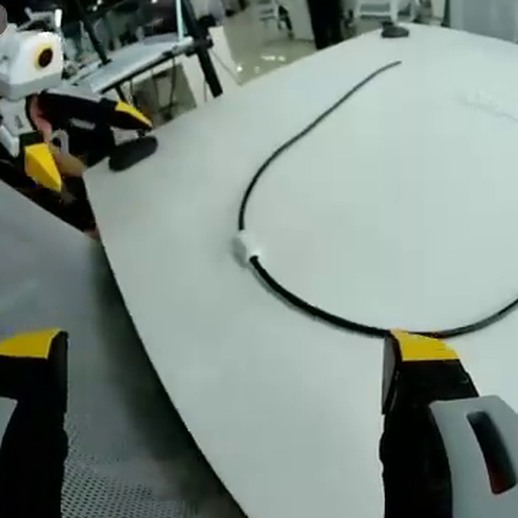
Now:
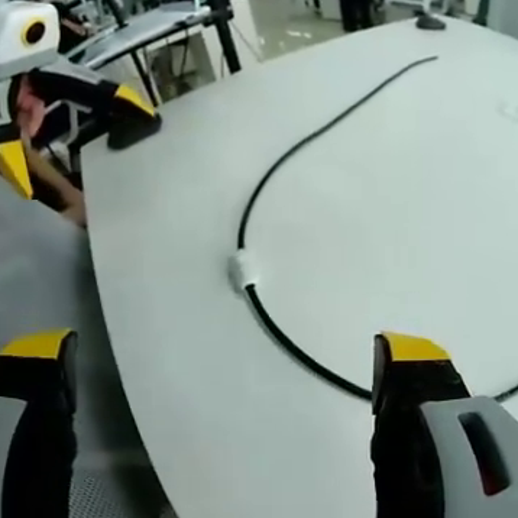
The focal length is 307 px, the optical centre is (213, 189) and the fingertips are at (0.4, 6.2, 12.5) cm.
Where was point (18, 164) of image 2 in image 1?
[47, 162]
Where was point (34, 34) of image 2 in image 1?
[44, 59]
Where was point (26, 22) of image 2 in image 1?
[38, 48]
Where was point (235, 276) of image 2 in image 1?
[240, 255]
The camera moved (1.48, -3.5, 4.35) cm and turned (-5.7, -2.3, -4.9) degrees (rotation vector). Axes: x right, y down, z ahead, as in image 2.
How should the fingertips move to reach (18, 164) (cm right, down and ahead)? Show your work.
Same point in image 1: (47, 162)
Lens distortion: too large to triangulate
Estimated depth ≈ 18.0 cm
Right of the camera ≈ -13.5 cm
Down from the camera ≈ -1.8 cm
From the fingertips = (right, down, depth) − fingertips = (-13.5, -1.8, 18.0) − (0.4, 6.2, 12.5) = (-13.9, -8.0, 5.5) cm
Between the fingers? no
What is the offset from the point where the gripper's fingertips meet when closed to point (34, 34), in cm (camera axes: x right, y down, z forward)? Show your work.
Same point in image 1: (44, 59)
Lens distortion: too large to triangulate
Estimated depth ≈ 20.6 cm
Right of the camera ≈ -15.5 cm
Down from the camera ≈ -13.4 cm
From the fingertips = (right, down, depth) − fingertips = (-15.5, -13.4, 20.6) − (0.4, 6.2, 12.5) = (-15.9, -19.6, 8.1) cm
Between the fingers? no
